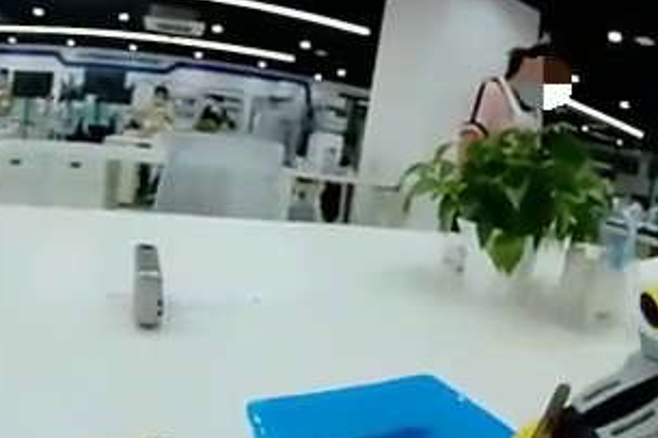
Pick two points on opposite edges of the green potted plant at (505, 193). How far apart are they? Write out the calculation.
Physical size ≈ 21.5 cm
Opposite edges: (484, 138), (528, 250)
Size in pixels = √((528 − 484)² + (250 − 138)²) = 120 px
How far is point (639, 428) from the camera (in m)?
0.185
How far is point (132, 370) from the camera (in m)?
0.383
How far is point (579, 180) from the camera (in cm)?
71.6
